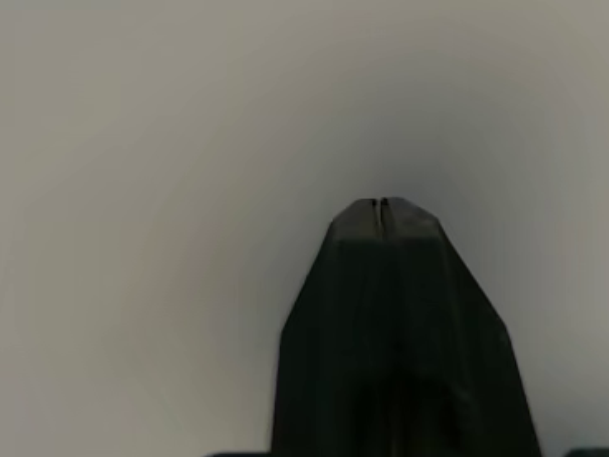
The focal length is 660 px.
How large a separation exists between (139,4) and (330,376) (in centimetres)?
16.9

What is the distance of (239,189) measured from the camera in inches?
7.40

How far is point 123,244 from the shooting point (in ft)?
0.642

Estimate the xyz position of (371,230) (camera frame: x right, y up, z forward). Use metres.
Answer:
(0.010, 0.000, 0.096)

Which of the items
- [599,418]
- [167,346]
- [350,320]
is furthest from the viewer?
[167,346]

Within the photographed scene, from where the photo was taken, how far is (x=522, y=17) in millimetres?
172

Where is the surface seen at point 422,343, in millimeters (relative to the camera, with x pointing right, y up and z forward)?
(14, -14, 78)

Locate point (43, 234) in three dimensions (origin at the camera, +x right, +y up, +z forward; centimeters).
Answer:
(-8.0, -0.2, 20.4)

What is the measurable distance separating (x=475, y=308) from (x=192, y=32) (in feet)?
0.486

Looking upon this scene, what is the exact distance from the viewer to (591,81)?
6.48 inches

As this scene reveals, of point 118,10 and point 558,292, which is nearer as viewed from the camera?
point 558,292

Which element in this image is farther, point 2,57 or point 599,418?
point 2,57

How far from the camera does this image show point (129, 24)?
0.209 m

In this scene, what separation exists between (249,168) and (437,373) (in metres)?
0.122

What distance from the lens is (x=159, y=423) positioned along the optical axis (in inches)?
7.21

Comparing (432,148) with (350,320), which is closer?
(350,320)

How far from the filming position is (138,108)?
0.664 ft

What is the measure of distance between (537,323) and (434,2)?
9.2 cm

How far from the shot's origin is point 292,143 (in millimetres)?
186

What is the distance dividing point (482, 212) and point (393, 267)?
3.36 inches

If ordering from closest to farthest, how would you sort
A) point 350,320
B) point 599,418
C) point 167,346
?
point 350,320, point 599,418, point 167,346

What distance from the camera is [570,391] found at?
0.154m
